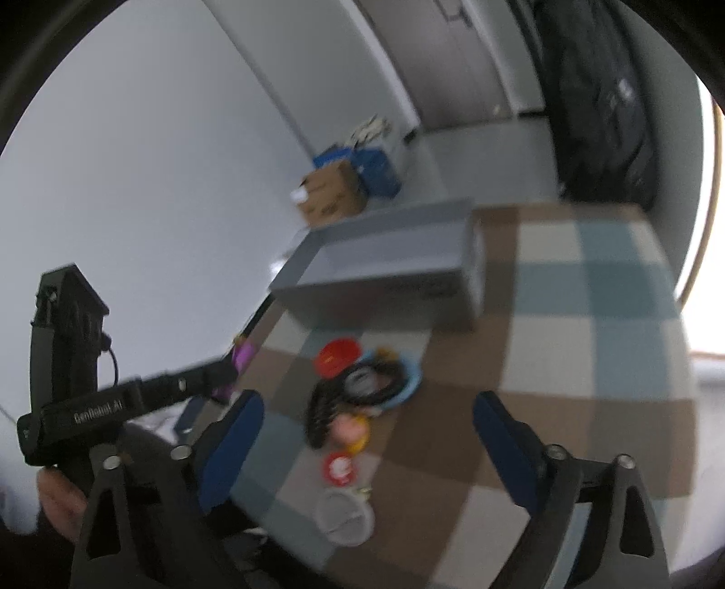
- the surface at (481, 302) or the surface at (401, 190) nearer to camera
- the surface at (481, 302)
- The surface at (401, 190) is how far from the surface at (543, 109)?
- ~150.8cm
- what depth is the surface at (244, 488) at
- ~18.3cm
- Could you estimate how far the surface at (578, 320) is from the camera?
- ~15.9cm
- what is distance of the surface at (436, 286) to the camera
- ~17.5cm
- Which is nearer to the camera, would you say: the surface at (543, 109) or the surface at (548, 299)?
- the surface at (548, 299)
- distance from the surface at (548, 299) to the surface at (578, 320)?
- ~3.1cm
